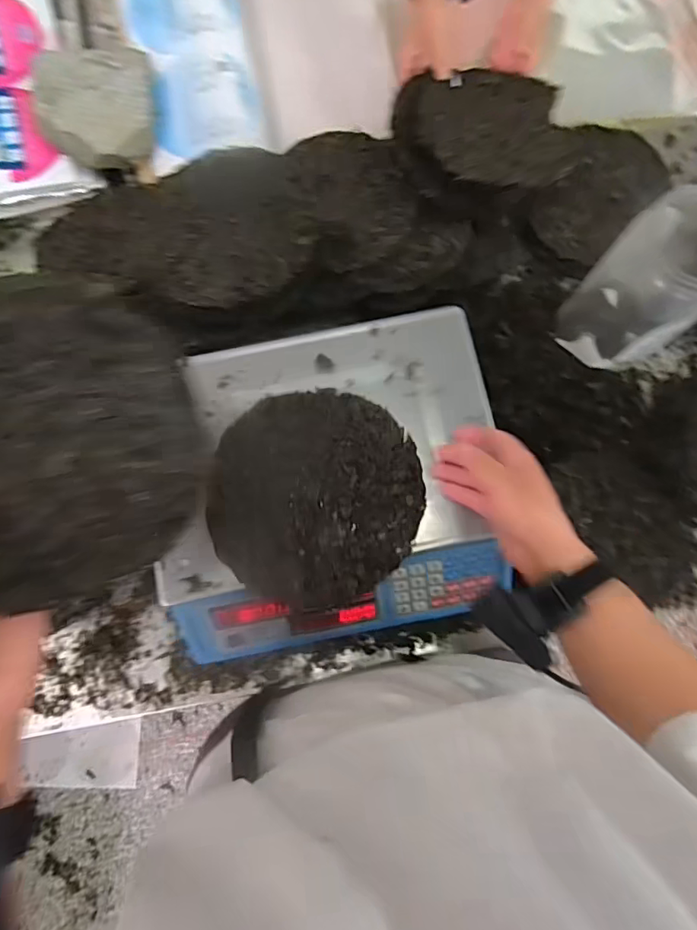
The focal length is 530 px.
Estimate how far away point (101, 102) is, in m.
0.683
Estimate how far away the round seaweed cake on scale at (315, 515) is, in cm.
47.7
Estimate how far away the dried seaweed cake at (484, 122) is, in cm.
64.7
